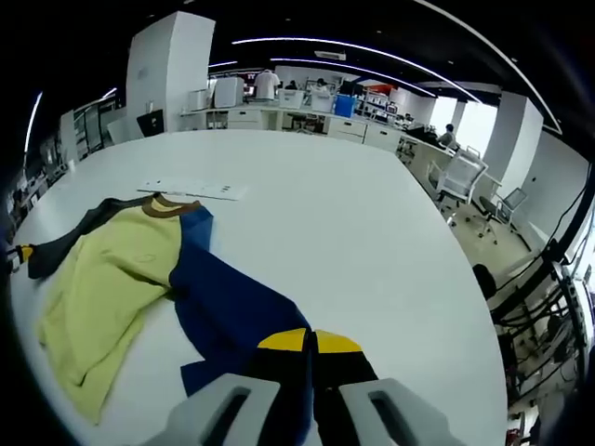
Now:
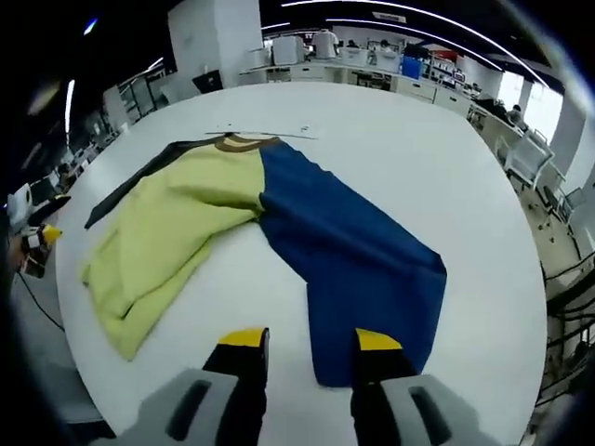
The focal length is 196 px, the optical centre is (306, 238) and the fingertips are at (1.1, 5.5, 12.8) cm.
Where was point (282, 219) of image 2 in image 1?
[188, 300]
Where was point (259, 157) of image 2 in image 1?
[179, 225]
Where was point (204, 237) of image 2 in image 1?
[134, 311]
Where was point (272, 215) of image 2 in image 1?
[181, 294]
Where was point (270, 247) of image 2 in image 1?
[181, 328]
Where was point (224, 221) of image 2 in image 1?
[146, 296]
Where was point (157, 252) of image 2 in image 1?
[97, 322]
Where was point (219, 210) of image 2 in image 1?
[141, 284]
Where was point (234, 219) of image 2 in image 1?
[153, 295]
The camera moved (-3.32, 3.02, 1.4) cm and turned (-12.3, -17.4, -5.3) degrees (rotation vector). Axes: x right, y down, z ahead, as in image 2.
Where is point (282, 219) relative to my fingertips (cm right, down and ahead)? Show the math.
In image 1: (188, 300)
Lens distortion: too large to triangulate
Depth ≈ 18.4 cm
Right of the camera = (x − centre x) × depth ÷ focal length = (282 − 306) × 18.4 ÷ 196 = -2.3 cm
Down from the camera = (y − centre y) × depth ÷ focal length = (219 − 238) × 18.4 ÷ 196 = -1.8 cm
From the fingertips = (right, down, depth) − fingertips = (-2.3, -1.8, 18.4) − (1.1, 5.5, 12.8) = (-3.4, -7.3, 5.6) cm
Is that point where the fingertips would close? no
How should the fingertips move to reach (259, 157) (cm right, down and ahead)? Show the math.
In image 1: (179, 225)
Lens distortion: too large to triangulate
Depth ≈ 27.4 cm
Right of the camera ≈ -7.2 cm
Down from the camera ≈ -12.4 cm
From the fingertips = (right, down, depth) − fingertips = (-7.2, -12.4, 27.4) − (1.1, 5.5, 12.8) = (-8.3, -17.9, 14.6) cm
Is that point where the fingertips would close? no
